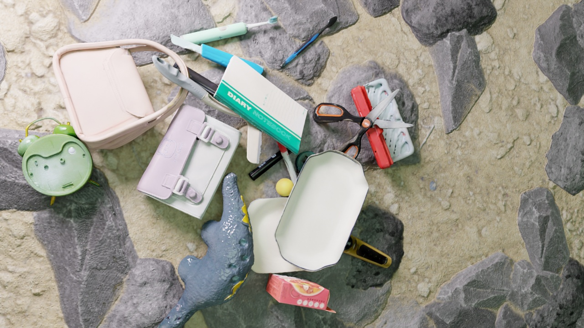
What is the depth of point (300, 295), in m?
0.87
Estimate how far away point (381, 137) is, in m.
0.93
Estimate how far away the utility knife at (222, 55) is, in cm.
90.0
